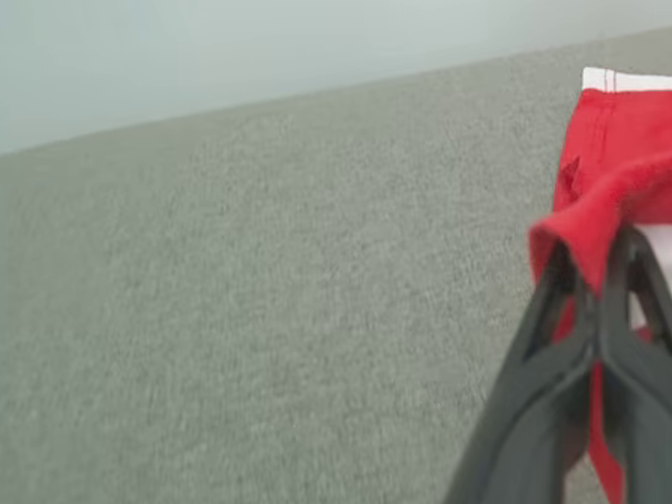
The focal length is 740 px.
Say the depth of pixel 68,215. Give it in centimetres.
35.8 cm
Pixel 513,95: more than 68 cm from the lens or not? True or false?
False
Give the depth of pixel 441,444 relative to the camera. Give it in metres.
0.211 m
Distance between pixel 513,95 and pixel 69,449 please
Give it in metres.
0.230 m
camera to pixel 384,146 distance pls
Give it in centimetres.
34.0 cm
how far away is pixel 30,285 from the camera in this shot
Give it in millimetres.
323 mm
